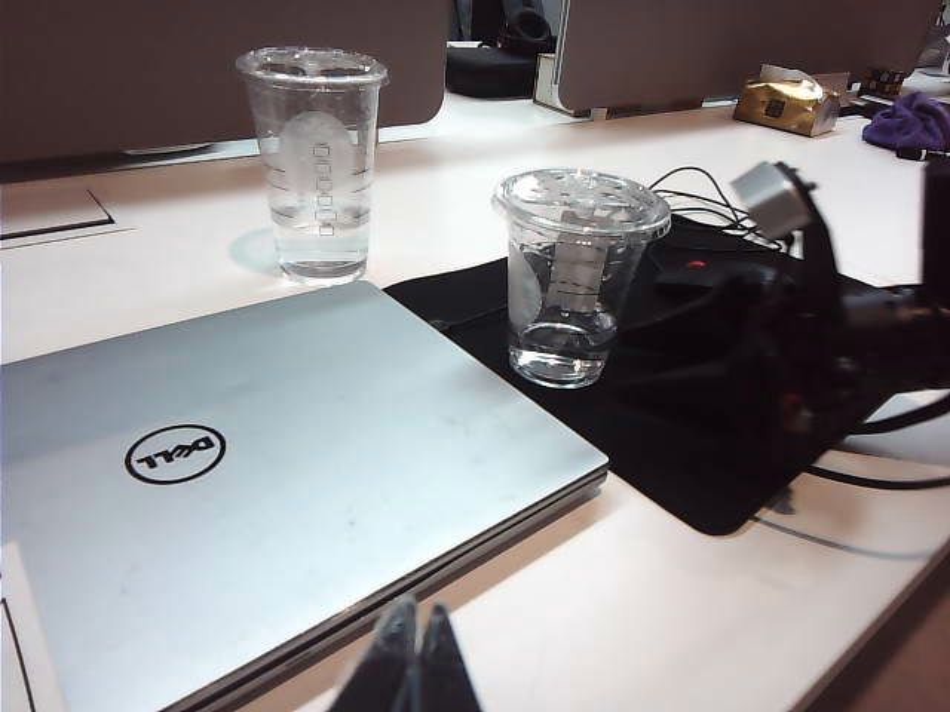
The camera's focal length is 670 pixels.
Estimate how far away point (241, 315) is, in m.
0.404
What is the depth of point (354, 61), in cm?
44.7
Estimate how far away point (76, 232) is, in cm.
52.9
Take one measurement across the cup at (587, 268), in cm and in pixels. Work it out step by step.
Physical size ≈ 12.0 cm
Endpoints: (577, 169), (599, 377)
Size in pixels = √((599 - 577)² + (377 - 169)²) = 209 px
